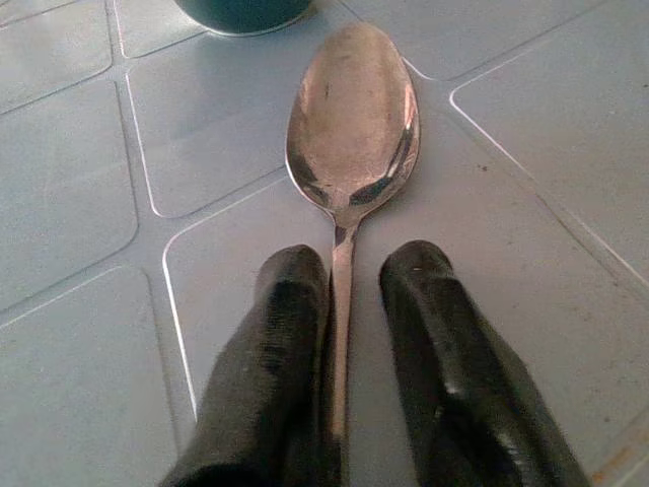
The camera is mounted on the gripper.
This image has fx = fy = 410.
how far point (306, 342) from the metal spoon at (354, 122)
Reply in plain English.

The direct distance between point (306, 342) and the metal spoon at (354, 122) works out to 8.2 centimetres.

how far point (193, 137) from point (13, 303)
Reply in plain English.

The direct distance between point (193, 137) and point (13, 303) works out to 7.5 centimetres.

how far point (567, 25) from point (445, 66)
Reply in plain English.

The direct distance between point (567, 25) and point (445, 66) works out to 5.1 centimetres.

